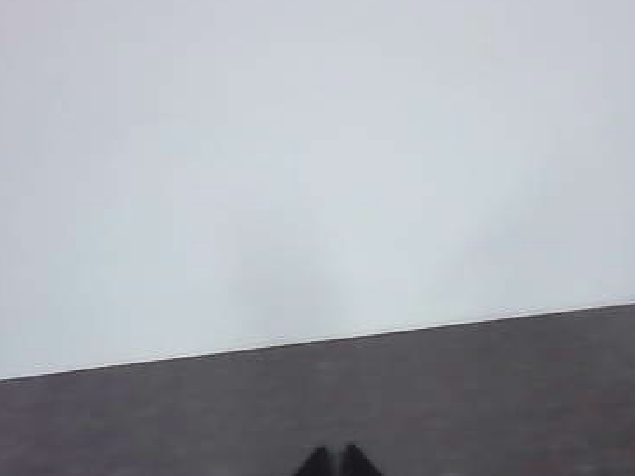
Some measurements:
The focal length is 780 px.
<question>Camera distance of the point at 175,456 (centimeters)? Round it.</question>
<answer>63 centimeters</answer>
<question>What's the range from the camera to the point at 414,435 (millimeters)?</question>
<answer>630 millimeters</answer>
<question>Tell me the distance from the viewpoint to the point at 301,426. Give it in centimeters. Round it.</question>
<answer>65 centimeters</answer>
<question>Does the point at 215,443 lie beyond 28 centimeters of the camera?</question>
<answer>Yes</answer>
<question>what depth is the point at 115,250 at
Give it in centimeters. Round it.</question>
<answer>70 centimeters</answer>
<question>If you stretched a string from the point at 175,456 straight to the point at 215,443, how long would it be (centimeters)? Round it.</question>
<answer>3 centimeters</answer>
